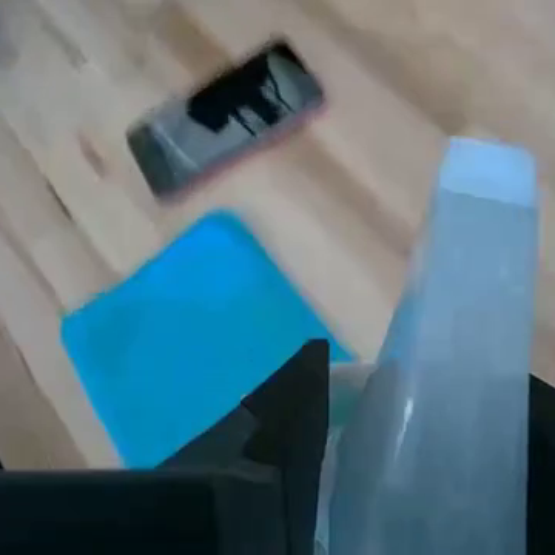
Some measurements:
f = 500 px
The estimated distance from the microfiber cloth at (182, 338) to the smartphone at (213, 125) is 170 millimeters.
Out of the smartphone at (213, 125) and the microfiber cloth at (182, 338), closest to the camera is the microfiber cloth.
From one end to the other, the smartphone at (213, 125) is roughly 153 millimeters.
